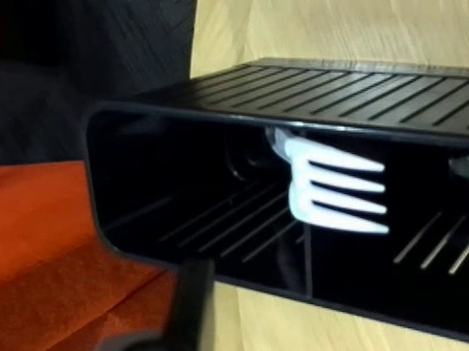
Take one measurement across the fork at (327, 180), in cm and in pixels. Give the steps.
Physical size ≈ 2.3 cm
Edge pixels: (312, 225), (338, 148)
Size in the image = sqrt((338 - 312)^2 + (225 - 148)^2) = 81 px
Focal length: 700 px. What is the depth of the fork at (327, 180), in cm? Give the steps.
Distance from the camera = focal length * physical size / size in the image = 700 * 2.3 / 81 = 19.9 cm
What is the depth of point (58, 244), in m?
0.621
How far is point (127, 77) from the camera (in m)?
1.137
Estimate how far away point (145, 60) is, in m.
1.102
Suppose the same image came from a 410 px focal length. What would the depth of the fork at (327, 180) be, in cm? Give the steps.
Distance from the camera = focal length * physical size / size in the image = 410 * 2.3 / 81 = 11.6 cm
